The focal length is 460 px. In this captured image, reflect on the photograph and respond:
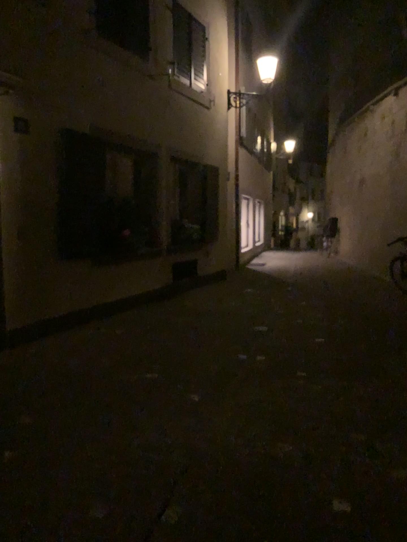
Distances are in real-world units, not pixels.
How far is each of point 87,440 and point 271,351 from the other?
249 centimetres

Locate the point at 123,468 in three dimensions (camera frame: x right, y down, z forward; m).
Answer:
(-0.47, 1.21, 2.72)

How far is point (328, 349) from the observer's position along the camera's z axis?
4.93 metres

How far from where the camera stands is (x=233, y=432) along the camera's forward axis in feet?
10.4

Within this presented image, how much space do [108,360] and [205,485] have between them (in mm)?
2118

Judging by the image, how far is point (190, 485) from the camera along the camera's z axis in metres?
2.58

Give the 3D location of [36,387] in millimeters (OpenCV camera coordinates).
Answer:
(-1366, 1005, 3746)

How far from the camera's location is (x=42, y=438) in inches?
118

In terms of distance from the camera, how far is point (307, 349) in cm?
497

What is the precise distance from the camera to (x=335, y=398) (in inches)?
144

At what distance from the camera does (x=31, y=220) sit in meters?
4.95

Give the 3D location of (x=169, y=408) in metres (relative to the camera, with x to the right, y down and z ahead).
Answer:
(-0.25, 1.11, 3.52)

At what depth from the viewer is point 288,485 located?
8.34 feet

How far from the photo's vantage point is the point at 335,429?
10.3 feet

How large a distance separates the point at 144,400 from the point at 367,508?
1.86 m

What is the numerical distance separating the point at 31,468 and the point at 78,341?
2315 mm

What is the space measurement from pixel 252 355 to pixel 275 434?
1734 millimetres
